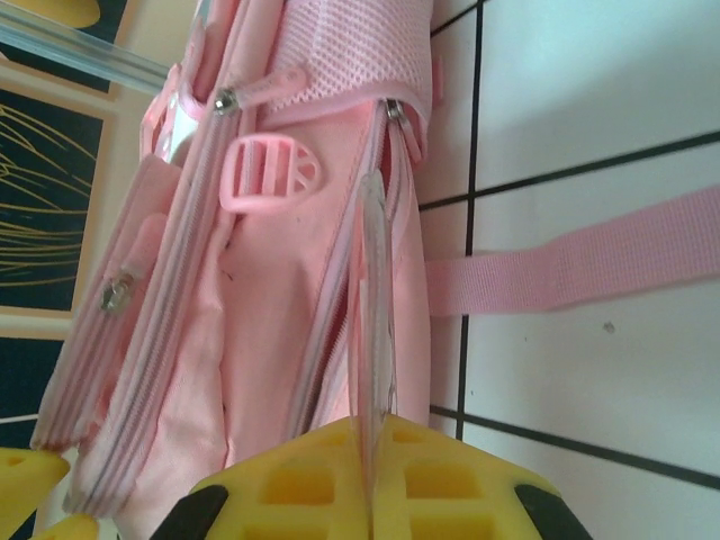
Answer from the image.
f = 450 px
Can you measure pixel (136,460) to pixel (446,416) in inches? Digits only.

5.1

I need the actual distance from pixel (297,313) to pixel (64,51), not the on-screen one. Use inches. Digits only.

28.6

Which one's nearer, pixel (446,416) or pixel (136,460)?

pixel (136,460)

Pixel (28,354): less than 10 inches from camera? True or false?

False

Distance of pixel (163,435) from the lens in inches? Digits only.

6.7

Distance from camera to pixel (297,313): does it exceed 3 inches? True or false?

True

